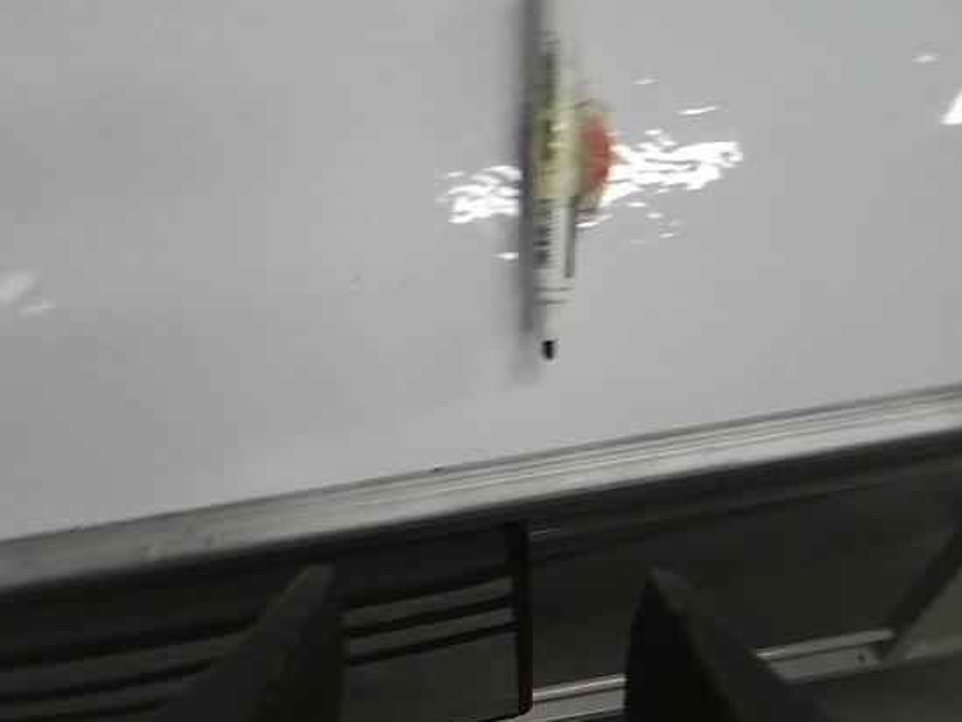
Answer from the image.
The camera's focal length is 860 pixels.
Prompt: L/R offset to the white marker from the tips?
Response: 2.4 cm to the right.

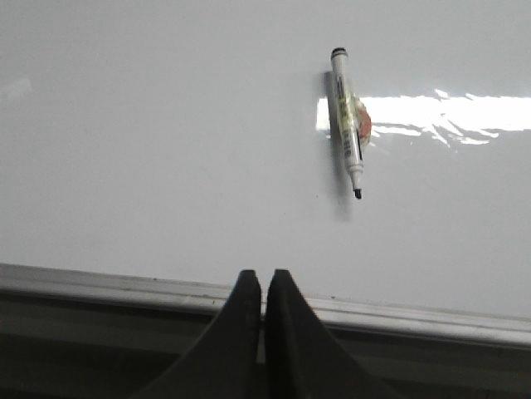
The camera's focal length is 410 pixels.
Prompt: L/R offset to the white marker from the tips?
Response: 7.1 cm to the right.

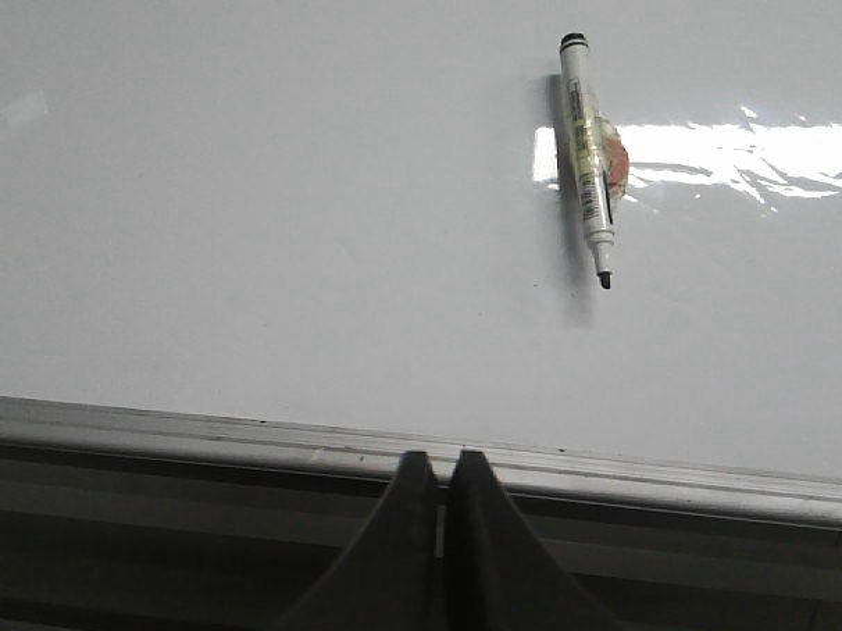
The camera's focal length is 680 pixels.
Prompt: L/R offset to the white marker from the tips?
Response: 7.1 cm to the right.

